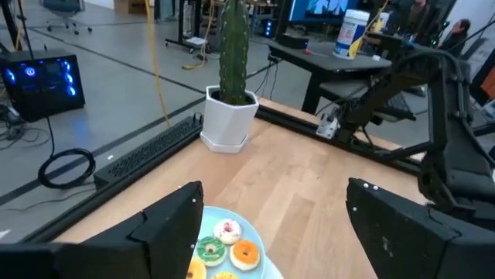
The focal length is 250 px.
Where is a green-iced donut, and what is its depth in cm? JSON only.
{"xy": [210, 247], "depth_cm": 40.6}
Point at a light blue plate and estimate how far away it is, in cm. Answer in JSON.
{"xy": [215, 214], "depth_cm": 46.6}
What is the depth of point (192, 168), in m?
0.586
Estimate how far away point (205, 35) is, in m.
4.550
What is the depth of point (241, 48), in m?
0.554
